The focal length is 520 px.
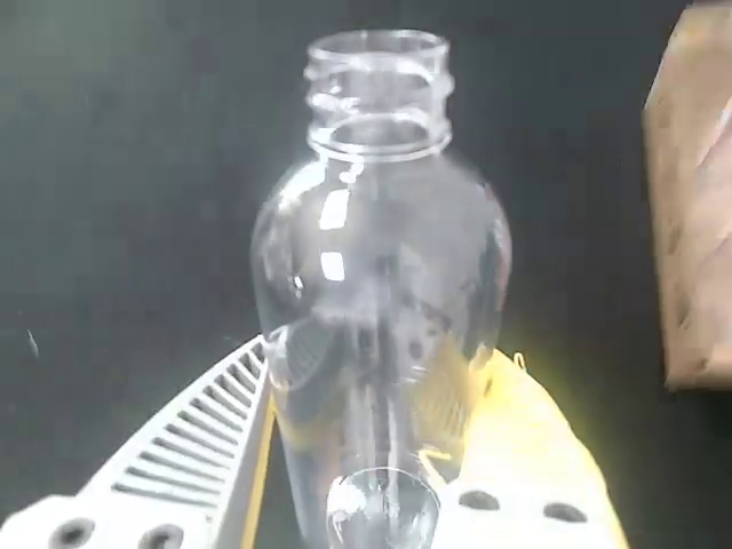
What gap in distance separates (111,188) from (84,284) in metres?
0.075

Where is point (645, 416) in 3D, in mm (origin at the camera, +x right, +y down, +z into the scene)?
(135, 69, 241)

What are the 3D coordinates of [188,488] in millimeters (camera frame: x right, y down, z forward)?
(-26, 35, 83)

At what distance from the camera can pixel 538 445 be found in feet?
0.297

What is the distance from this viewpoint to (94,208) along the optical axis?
0.386 metres

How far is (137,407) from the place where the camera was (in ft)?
1.040

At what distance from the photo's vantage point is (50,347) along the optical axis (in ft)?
1.159

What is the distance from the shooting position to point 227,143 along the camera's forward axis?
1.219ft

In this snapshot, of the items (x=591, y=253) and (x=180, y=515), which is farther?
(x=591, y=253)

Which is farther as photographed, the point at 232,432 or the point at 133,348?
the point at 133,348

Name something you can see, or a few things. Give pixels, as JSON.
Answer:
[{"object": "open bottle", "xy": [378, 251]}]

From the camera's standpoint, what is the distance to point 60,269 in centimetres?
37.6

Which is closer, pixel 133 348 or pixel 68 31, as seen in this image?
pixel 133 348

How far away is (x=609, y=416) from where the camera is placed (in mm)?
245

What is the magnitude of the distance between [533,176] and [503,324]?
0.291 feet

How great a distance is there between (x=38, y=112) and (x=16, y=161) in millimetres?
48

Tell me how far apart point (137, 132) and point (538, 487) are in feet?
1.309

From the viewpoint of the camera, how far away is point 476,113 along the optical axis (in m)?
0.323
